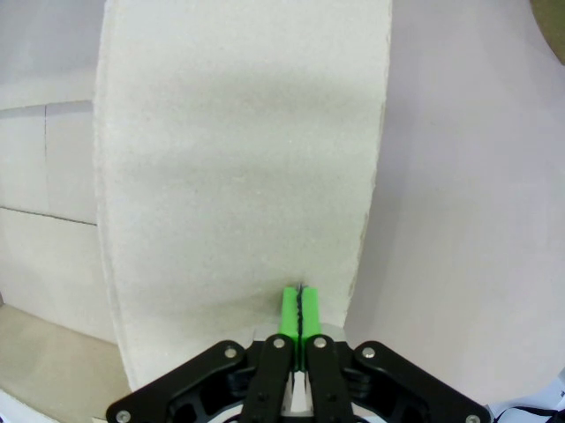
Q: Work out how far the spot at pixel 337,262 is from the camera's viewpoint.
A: 5.3 inches.
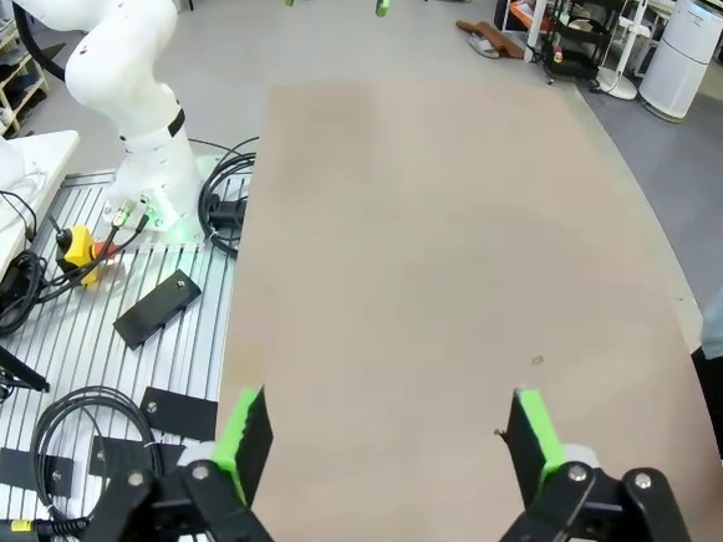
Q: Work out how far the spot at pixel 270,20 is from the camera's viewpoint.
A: 116.7 inches.
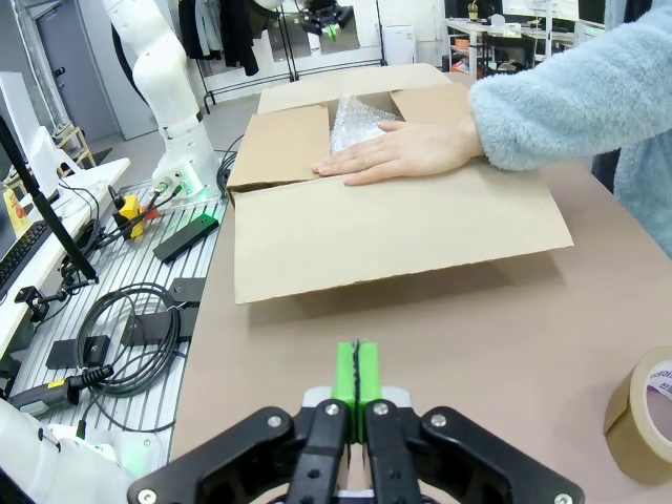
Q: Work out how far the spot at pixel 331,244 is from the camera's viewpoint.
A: 13.5 inches.
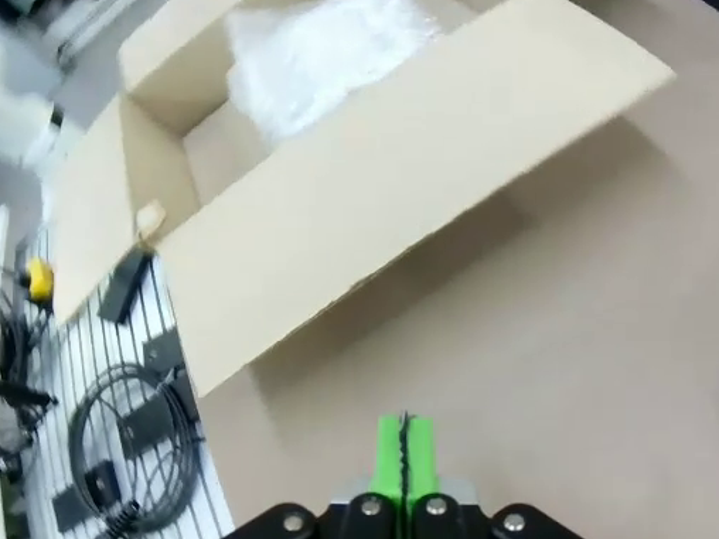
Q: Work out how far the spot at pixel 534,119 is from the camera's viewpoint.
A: 10.1 inches.
